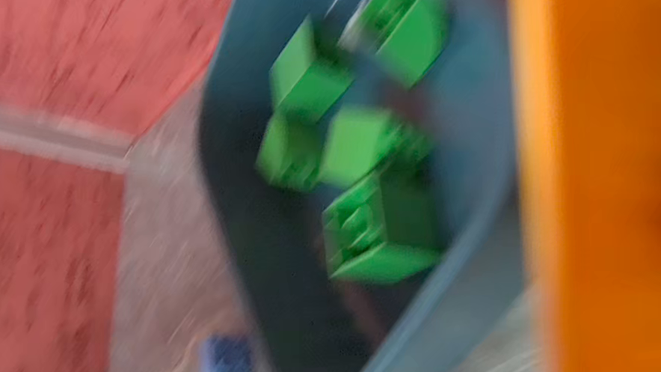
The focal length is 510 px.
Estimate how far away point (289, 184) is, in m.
0.338
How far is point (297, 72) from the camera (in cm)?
30.0
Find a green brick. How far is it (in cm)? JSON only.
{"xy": [309, 69], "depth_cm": 29.1}
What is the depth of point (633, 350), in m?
0.129
